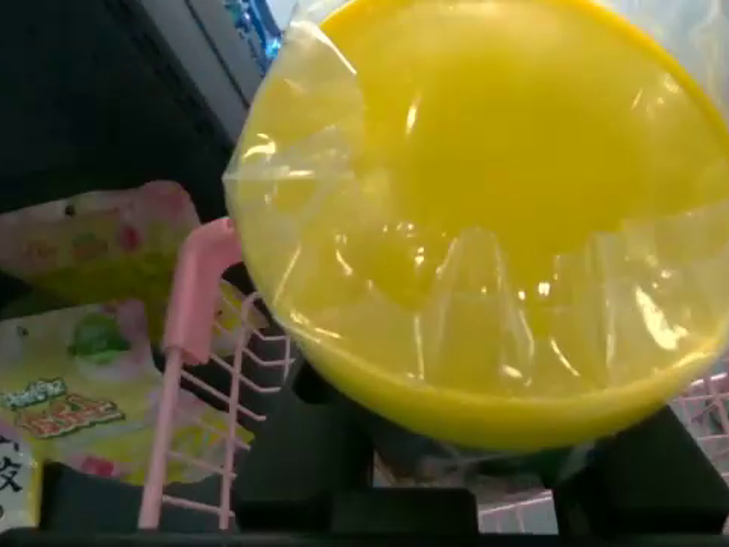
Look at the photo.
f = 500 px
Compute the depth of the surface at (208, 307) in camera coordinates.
0.302 m

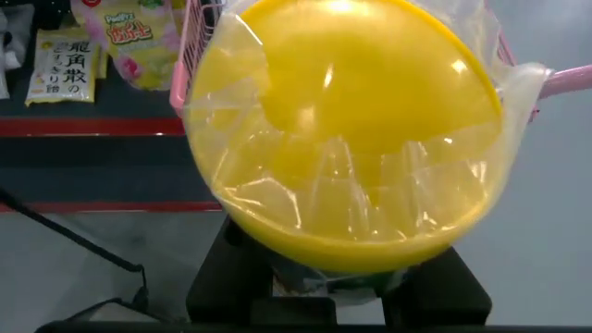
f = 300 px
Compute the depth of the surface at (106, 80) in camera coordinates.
0.660 m

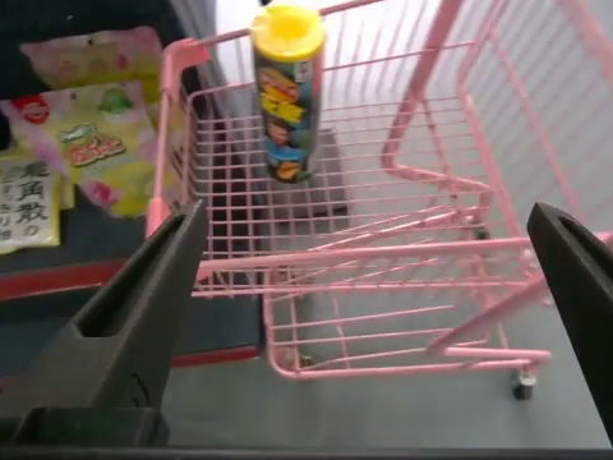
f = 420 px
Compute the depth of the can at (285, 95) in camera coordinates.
0.428 m

